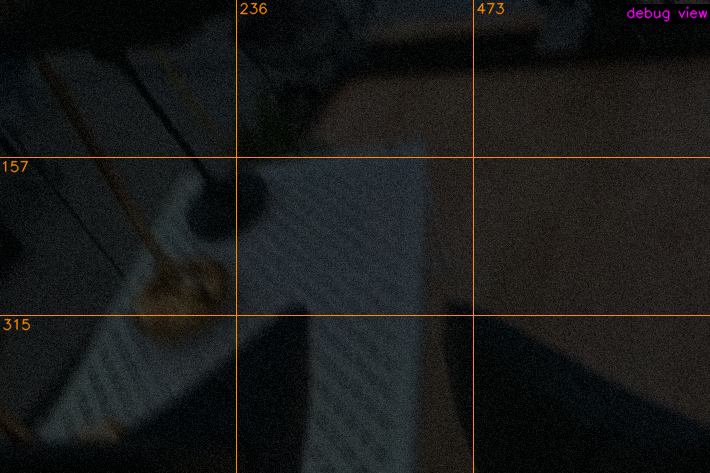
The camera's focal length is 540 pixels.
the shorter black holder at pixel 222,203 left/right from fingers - left 8.8 cm
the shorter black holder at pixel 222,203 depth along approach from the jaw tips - 29.7 cm
